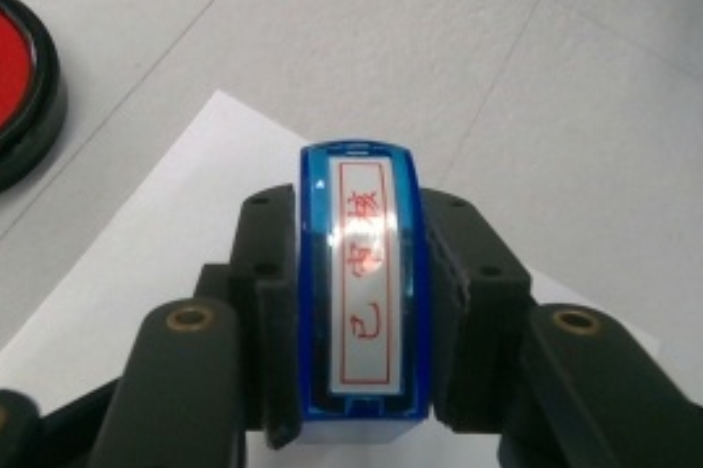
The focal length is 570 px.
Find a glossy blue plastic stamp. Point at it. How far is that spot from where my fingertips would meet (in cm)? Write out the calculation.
Where the fingertips would meet: pixel (338, 265), depth ≈ 10.8 cm
Glossy blue plastic stamp: pixel (361, 241), depth ≈ 9.6 cm
Forward = object depth - fingertip depth = 9.6 - 10.8 = -1.2 cm
Right of the fingertips ≈ 0.3 cm
Down from the fingertips ≈ -0.4 cm
Straight-line distance = √(forward² + right² + down²) = √((-1.2)² + 0.3² + (-0.4)²) = 1.3 cm
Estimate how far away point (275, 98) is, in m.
0.171
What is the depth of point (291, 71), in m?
0.176
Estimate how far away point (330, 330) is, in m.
0.095
